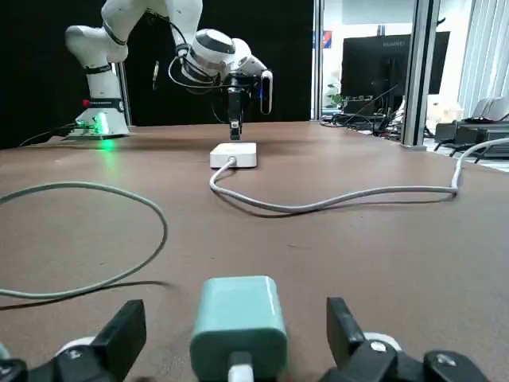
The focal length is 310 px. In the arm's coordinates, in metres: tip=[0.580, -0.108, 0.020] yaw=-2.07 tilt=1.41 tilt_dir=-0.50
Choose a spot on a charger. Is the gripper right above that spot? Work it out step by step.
Charger: pixel (239, 319)
Where the gripper would land: (238, 300)
Error right in the picture ≈ 0.001 m
Error up in the picture ≈ -0.019 m
Picture right, in the arm's axes = (cos(yaw), sin(yaw)) = (cos(-2.07), sin(-2.07)) = (-0.479, -0.878)
Picture up, in the arm's axes = (-sin(yaw), cos(yaw)) = (0.878, -0.479)
Move = error right * picture right + error up * picture up = 0.001 * (-0.479, -0.878) + (-0.019) * (0.878, -0.479) = (-0.017, 0.008) m
Goal = tip + move = (0.580, -0.108) + (-0.017, 0.008) = (0.563, -0.100) m
Distance to move = sqrt((-0.017)^2 + 0.008^2) = 0.019 m
Lined up (within 0.02 m)? 0.019 < 0.02, so yes
